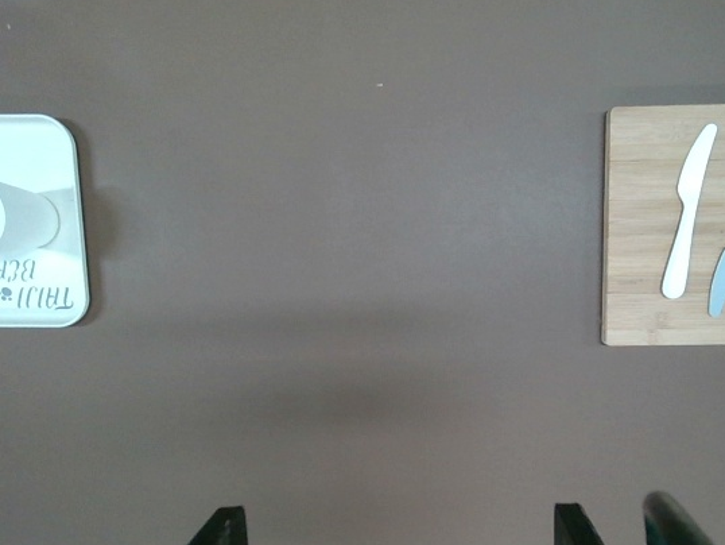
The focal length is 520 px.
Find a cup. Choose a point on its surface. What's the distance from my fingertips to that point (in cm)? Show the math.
Where the fingertips would meet: pixel (400, 511), depth ≈ 16.4 cm
Cup: pixel (28, 215), depth ≈ 55.1 cm
Ahead = object depth - fingertip depth = 55.1 - 16.4 = 38.7 cm
Right of the fingertips ≈ -42.2 cm
Down from the fingertips ≈ -17.4 cm
Distance = √(ahead² + right² + down²) = √(38.7² + (-42.2)² + (-17.4)²) = 59.8 cm
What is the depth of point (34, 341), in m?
0.573
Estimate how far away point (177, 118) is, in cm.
53.6
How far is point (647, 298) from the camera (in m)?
0.534
